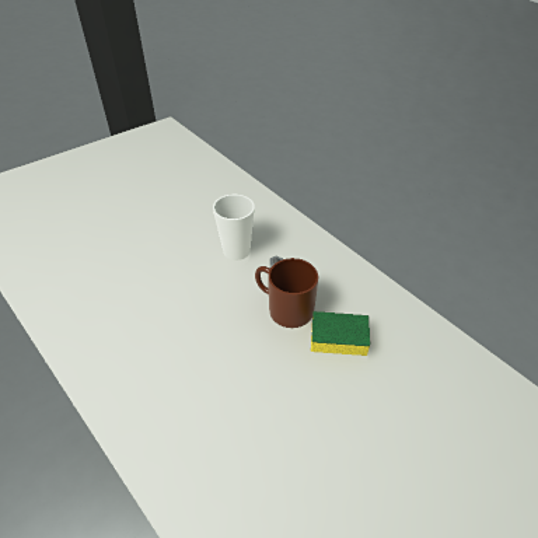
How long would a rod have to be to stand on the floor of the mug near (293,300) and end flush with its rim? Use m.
0.083
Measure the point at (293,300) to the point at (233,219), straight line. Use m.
0.188
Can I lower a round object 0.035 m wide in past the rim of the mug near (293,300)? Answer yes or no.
Yes.
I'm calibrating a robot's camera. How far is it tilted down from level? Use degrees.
46
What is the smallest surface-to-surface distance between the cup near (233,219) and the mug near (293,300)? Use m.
0.084
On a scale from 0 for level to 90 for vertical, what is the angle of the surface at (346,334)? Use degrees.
0
